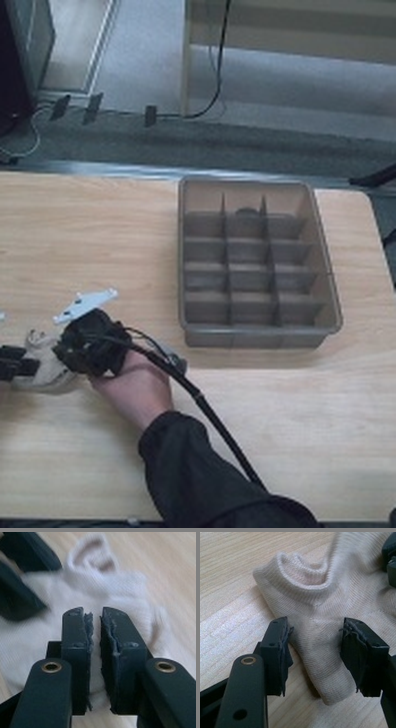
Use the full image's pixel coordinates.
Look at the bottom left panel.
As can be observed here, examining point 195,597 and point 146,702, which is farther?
point 195,597

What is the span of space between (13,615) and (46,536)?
94 millimetres

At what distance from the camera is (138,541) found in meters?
0.17

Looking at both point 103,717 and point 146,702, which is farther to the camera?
point 103,717

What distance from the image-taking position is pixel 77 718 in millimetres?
129

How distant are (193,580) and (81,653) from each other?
114 mm

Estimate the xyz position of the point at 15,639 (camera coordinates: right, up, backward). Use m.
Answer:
(-0.040, -0.004, -0.115)

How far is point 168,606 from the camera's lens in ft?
0.50

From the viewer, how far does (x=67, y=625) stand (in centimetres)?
8.2

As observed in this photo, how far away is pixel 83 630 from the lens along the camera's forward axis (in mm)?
79

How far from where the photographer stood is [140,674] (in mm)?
74

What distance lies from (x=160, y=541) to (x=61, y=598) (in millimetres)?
98

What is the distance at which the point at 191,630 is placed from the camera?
0.15m

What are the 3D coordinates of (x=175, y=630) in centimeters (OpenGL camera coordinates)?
(4.3, 0.0, -14.6)

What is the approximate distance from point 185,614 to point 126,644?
3.49 inches

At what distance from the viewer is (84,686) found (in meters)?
0.08
